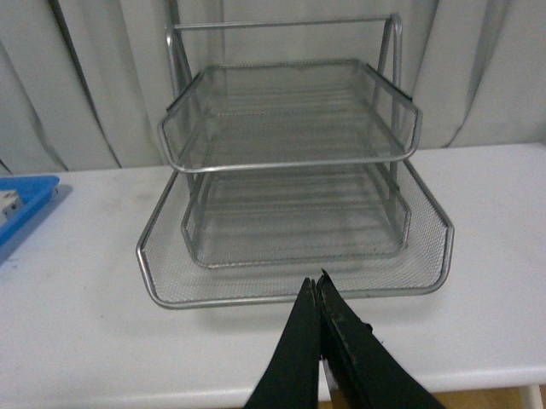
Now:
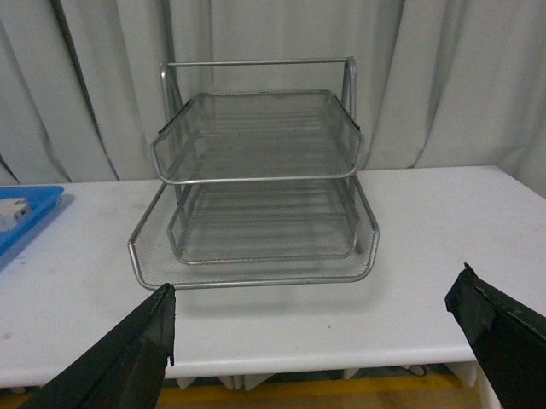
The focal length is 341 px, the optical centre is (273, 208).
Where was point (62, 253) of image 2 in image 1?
[59, 254]
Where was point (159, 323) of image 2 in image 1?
on the gripper
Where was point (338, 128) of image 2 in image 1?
[375, 101]
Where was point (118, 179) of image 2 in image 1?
[119, 166]
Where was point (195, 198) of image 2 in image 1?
[208, 188]
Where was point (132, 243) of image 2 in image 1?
[141, 248]
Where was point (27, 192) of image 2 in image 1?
[19, 184]
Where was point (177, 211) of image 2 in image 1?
[190, 204]
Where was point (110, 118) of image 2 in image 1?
[108, 97]
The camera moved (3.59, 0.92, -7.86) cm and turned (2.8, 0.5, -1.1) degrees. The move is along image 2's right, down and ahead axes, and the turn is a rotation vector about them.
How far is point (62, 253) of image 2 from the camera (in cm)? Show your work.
Same point in image 1: (59, 254)
Lens distortion: small
With the camera's turn undone = (59, 254) rotated by (-2.8, -0.5, 1.1) degrees = (52, 267)
Shift in y = 267 - 253 = 14 px
Pixels from centre = 267 - 208 = 59 px
Depth = (focal length * move down - pixels from centre * move ahead) / shift = (341 * 0.92 - 59 * (-7.86)) / 14 = (313.72 - (-463.74)) / 14 = 777.46 / 14 = 55.5 cm
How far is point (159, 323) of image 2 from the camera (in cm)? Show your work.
Same point in image 1: it moves with the camera, so can't triangulate
Estimated depth ≈ 8.6 cm
